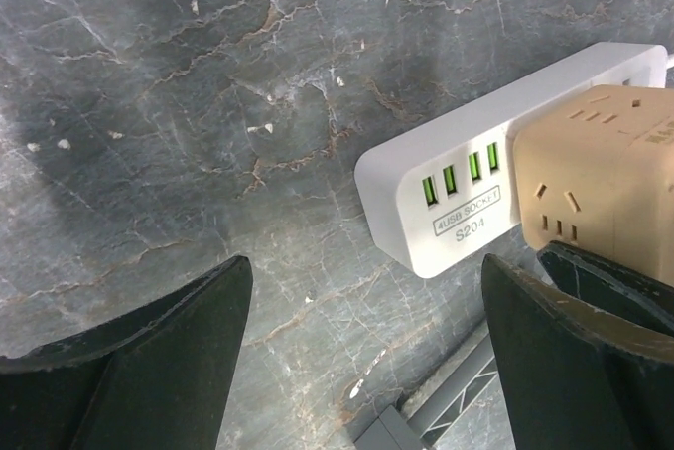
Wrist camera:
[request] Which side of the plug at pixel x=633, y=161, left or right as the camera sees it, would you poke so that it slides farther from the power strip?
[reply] left
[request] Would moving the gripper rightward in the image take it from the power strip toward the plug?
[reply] yes
